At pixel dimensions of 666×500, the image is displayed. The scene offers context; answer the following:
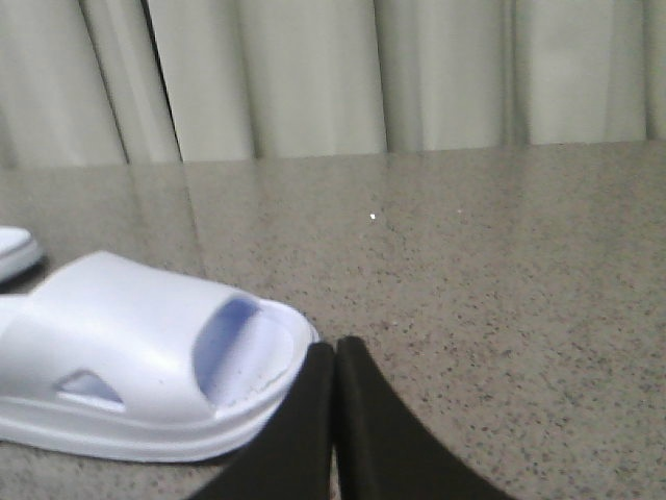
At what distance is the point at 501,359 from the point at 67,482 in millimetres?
198

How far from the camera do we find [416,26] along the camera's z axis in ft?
1.87

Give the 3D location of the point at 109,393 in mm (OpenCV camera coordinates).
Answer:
(-93, 63, 211)

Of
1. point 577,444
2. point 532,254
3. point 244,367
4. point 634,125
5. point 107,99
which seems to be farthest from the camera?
point 107,99

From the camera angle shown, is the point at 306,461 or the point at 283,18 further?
the point at 283,18

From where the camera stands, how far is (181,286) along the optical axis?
0.826 ft

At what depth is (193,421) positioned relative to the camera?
200 mm

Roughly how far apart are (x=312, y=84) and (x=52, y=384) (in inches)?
18.88

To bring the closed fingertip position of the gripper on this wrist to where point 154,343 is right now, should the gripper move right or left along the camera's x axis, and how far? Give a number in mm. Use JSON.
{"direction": "left", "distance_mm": 77}

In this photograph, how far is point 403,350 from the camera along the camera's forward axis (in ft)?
0.86

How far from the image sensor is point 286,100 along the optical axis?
2.058 ft

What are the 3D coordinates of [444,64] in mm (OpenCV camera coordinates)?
(121, -197, 575)

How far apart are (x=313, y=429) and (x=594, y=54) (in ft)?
1.93

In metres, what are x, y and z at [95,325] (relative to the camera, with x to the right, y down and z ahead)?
(-0.102, 0.036, 0.217)

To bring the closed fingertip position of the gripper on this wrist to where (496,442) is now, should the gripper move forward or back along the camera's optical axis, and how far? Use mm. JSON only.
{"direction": "forward", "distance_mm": 88}

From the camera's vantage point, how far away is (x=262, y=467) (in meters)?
0.07

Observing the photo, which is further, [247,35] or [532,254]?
[247,35]

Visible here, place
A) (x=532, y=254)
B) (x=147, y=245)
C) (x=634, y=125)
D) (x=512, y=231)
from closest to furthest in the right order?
(x=532, y=254), (x=512, y=231), (x=147, y=245), (x=634, y=125)

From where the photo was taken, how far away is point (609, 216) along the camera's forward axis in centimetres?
39.6

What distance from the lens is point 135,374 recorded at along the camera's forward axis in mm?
205

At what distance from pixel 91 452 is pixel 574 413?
0.665 feet

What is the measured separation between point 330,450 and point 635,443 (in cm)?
17.7

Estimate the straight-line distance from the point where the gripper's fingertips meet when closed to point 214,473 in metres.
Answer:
0.12

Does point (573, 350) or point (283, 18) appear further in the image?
point (283, 18)

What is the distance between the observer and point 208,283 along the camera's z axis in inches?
10.30

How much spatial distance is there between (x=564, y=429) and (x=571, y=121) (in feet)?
1.50

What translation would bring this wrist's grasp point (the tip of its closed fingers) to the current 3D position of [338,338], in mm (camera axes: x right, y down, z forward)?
(0, 22, 162)
